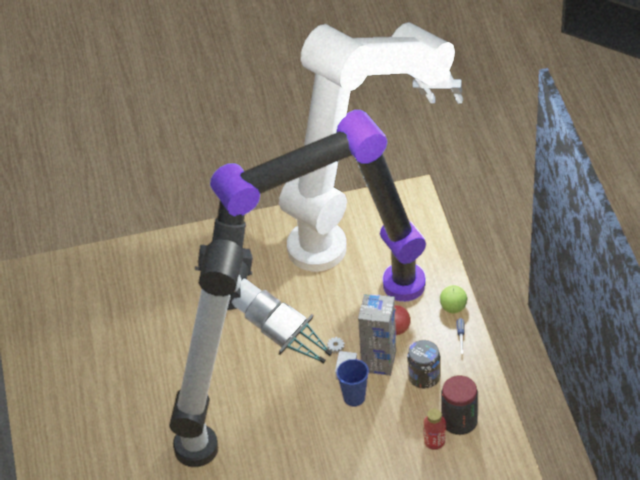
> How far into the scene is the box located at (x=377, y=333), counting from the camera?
12.8 ft.
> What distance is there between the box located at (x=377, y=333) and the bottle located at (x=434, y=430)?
0.8 ft.
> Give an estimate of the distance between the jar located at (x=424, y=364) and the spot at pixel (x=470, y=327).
0.7 ft.
